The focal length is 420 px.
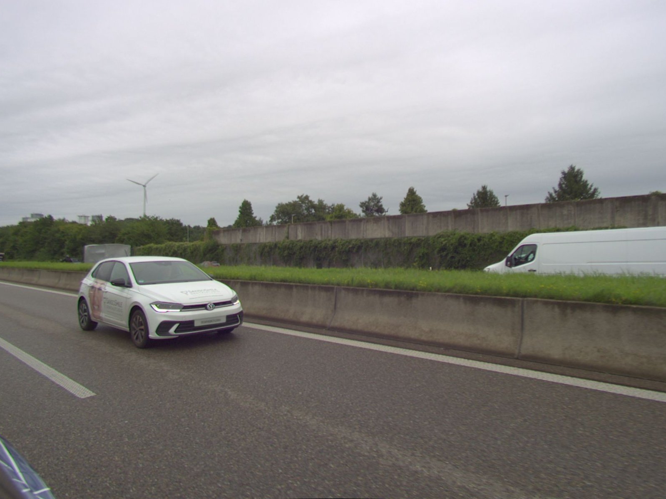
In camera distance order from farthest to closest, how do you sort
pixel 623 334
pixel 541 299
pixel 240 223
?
1. pixel 240 223
2. pixel 541 299
3. pixel 623 334

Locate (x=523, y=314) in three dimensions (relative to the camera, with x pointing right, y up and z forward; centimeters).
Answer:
(266, -88, 575)

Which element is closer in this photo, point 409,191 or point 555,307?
point 555,307

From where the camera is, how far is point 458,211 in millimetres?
37476

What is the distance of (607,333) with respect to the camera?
5.09 m

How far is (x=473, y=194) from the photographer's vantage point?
5319 cm

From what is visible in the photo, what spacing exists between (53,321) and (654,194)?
113 feet

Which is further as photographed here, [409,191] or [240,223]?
[240,223]

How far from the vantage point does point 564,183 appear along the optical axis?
47580 mm

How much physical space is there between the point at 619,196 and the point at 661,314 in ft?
98.9

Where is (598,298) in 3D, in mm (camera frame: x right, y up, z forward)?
(3438, -616, 5333)

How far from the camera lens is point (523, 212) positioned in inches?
1327

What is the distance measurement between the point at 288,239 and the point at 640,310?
4889 cm

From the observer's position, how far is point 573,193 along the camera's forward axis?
45148 mm

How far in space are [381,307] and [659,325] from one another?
3893mm

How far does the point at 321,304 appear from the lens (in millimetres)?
8315

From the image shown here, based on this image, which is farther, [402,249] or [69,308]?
[402,249]

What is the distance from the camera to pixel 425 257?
38789mm

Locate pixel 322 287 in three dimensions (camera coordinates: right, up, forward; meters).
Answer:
(-0.20, -0.74, 8.36)

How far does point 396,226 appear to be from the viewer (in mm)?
42047

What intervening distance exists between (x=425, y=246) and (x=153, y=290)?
107 feet

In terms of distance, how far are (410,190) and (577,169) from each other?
64.7 ft

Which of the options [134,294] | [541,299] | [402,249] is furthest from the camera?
[402,249]
